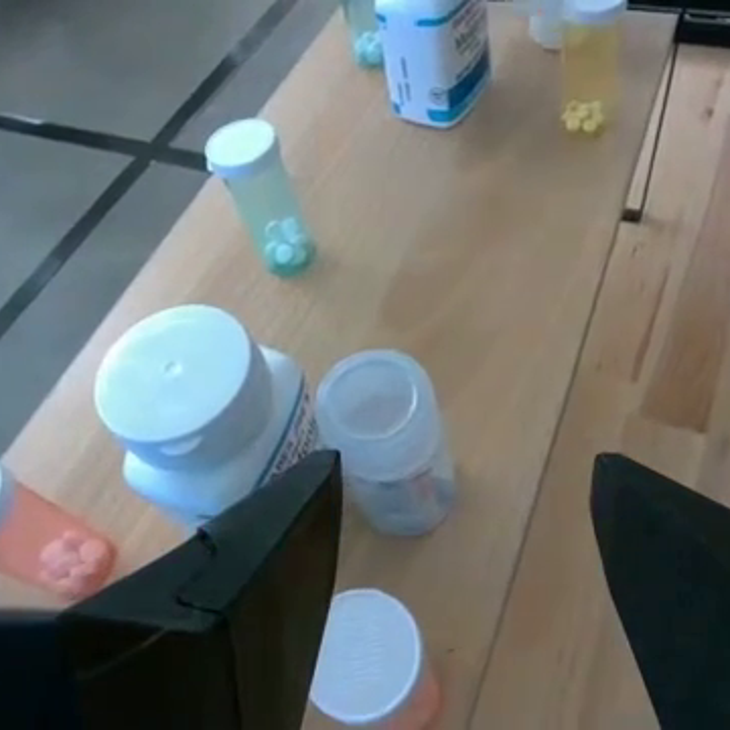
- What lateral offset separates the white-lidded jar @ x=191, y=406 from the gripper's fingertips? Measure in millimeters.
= 63 left
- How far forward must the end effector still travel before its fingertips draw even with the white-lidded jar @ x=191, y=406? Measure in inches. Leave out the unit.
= 1.7
